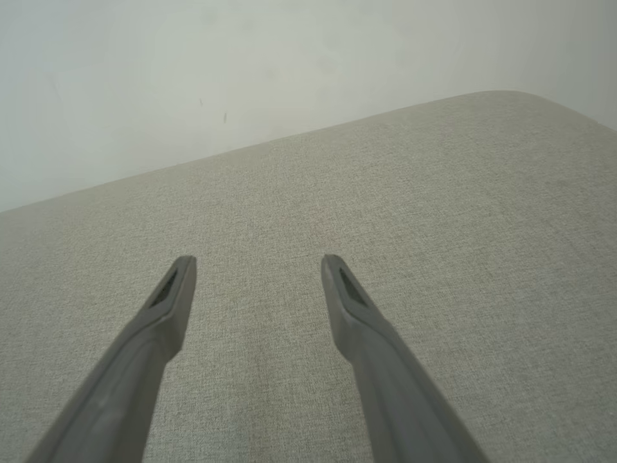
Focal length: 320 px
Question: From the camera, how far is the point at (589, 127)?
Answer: 0.341 m.

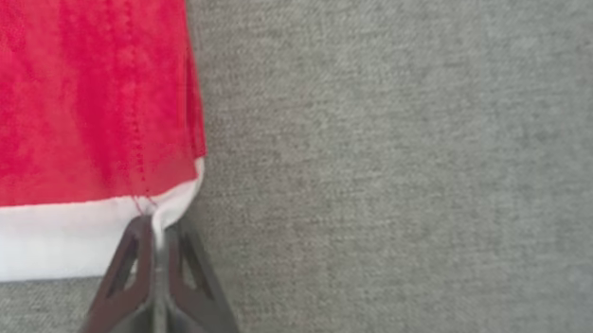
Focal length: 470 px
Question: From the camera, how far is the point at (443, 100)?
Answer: 0.103 m.

